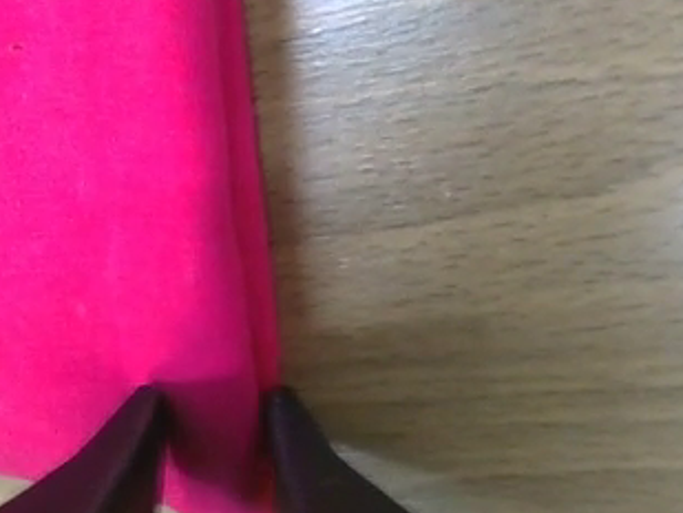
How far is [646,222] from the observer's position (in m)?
0.124

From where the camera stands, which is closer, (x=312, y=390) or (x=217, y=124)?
(x=217, y=124)

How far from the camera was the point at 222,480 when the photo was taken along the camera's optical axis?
0.143 meters

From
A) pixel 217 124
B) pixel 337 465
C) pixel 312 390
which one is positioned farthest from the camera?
pixel 312 390

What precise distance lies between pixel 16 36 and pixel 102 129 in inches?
0.79

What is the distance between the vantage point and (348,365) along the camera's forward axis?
145mm

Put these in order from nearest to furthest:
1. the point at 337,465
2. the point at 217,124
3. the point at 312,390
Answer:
1. the point at 337,465
2. the point at 217,124
3. the point at 312,390

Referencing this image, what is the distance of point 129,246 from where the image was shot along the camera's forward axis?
5.22 inches

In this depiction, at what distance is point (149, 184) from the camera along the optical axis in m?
0.130

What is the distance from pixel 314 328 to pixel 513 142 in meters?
0.044

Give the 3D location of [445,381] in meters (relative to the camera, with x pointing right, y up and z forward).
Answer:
(0.016, -0.020, 0.140)

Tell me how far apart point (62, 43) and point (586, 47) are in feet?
0.245

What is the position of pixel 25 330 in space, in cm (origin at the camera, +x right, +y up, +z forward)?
(-5.3, -1.2, 14.1)

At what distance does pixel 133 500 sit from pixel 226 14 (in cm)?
7.1

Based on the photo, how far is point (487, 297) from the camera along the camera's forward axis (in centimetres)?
13.4

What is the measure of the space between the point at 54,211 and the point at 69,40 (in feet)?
0.087

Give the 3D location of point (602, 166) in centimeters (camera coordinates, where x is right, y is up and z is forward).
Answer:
(3.5, 1.2, 12.3)

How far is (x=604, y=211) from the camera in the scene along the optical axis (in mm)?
125

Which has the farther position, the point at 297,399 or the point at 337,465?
the point at 297,399

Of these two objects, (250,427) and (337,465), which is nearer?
(337,465)

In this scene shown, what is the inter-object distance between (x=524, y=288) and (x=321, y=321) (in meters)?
0.033

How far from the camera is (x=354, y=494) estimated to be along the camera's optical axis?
0.314 ft

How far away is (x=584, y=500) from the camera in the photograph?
14.0 centimetres
